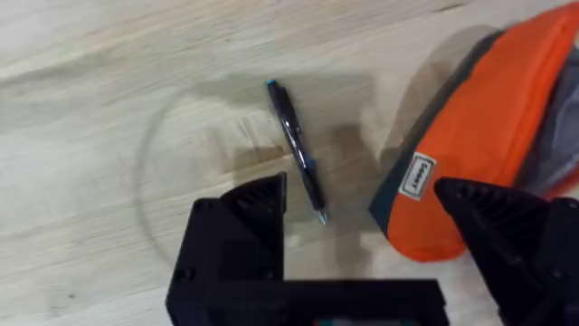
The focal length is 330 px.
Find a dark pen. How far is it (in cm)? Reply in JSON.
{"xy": [282, 104], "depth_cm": 30.6}
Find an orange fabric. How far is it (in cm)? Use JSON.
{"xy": [477, 139], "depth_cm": 26.0}
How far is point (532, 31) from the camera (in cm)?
26.9
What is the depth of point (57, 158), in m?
0.305
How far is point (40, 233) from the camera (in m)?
0.311
